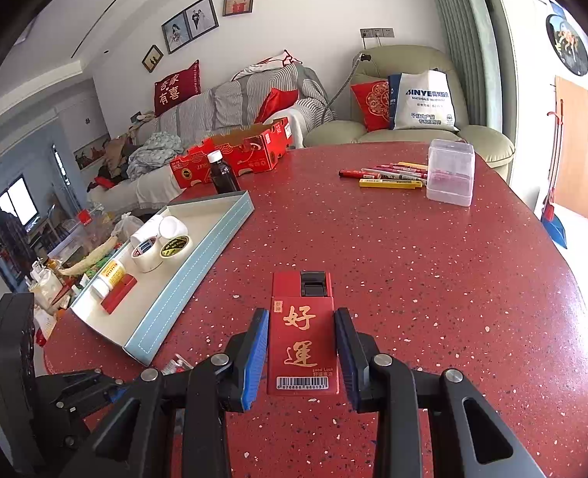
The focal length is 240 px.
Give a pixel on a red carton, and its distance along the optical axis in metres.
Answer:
(238, 153), 0.524 metres

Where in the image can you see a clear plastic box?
(450, 171)

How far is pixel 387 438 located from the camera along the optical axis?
40 mm

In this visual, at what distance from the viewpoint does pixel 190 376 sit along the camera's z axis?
0.064 m

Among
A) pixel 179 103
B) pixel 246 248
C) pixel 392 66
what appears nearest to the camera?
pixel 246 248

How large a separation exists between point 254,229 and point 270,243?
0.050 metres

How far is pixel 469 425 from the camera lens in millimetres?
39

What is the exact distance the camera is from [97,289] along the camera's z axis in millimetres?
263

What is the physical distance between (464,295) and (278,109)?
51.58 inches

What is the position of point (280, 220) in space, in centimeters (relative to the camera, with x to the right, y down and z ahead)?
(-2.0, -2.7, 34.0)

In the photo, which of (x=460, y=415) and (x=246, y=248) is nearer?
(x=460, y=415)

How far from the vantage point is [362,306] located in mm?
191

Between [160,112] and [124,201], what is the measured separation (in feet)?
3.309

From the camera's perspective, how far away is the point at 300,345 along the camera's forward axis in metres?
0.105

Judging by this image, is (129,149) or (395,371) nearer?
(395,371)

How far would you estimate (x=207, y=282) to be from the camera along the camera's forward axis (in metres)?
0.263

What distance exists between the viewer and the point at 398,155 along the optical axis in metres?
0.462

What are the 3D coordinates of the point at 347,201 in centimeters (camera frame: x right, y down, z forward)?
(7.8, -5.5, 34.0)

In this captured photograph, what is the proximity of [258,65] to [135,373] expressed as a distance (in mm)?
1960
